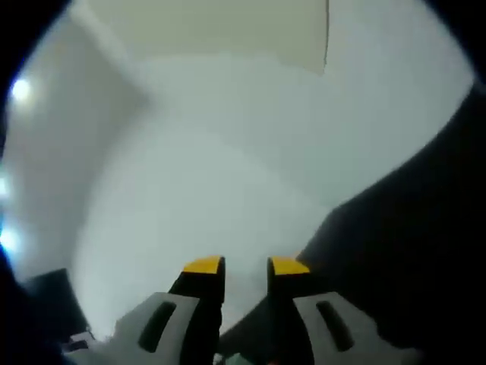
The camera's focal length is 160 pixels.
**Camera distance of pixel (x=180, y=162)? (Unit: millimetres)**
815 mm

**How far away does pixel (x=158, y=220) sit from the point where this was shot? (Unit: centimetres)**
75.2 cm

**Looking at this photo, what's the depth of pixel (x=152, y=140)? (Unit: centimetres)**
93.7 cm

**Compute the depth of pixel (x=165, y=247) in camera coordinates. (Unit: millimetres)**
698 mm

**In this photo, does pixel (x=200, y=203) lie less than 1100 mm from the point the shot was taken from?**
yes

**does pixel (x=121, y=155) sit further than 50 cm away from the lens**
yes

